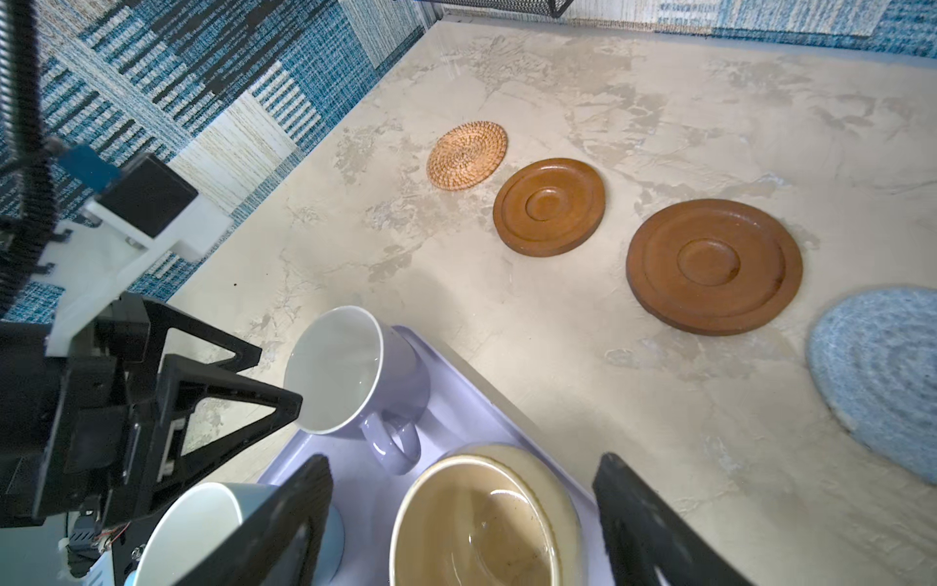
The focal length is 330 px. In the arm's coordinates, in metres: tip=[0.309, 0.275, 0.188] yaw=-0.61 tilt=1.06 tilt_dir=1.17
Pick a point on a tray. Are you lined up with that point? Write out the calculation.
Tray: pixel (460, 420)
Where the gripper would land if lowered vertically: (518, 489)
Gap right in the image ≈ -0.062 m
Gap up in the image ≈ 0.051 m
Image right, in the arm's axes = (cos(yaw), sin(yaw)) = (cos(-0.61), sin(-0.61)) = (0.820, -0.573)
Image up, in the arm's axes = (-sin(yaw), cos(yaw)) = (0.573, 0.820)
Move = gap right * image right + gap up * image up = -0.062 * (0.820, -0.573) + 0.051 * (0.573, 0.820) = (-0.022, 0.077) m
Goal = tip + move = (0.309, 0.275) + (-0.022, 0.077) = (0.287, 0.352) m
Distance to move = sqrt((-0.022)^2 + 0.077^2) = 0.080 m
Lined up (within 0.02 m)? 0.080 >= 0.02, so no
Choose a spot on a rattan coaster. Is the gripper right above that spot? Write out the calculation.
Rattan coaster: pixel (466, 155)
Where the gripper would land if lowered vertically: (518, 489)
Gap right in the image ≈ -0.049 m
Gap up in the image ≈ 0.344 m
Image right, in the arm's axes = (cos(yaw), sin(yaw)) = (cos(-0.61), sin(-0.61)) = (0.820, -0.573)
Image up, in the arm's axes = (-sin(yaw), cos(yaw)) = (0.573, 0.820)
Move = gap right * image right + gap up * image up = -0.049 * (0.820, -0.573) + 0.344 * (0.573, 0.820) = (0.157, 0.310) m
Goal = tip + move = (0.309, 0.275) + (0.157, 0.310) = (0.466, 0.585) m
Distance to move = sqrt(0.157^2 + 0.310^2) = 0.347 m
Lined up (within 0.02 m)? 0.347 >= 0.02, so no
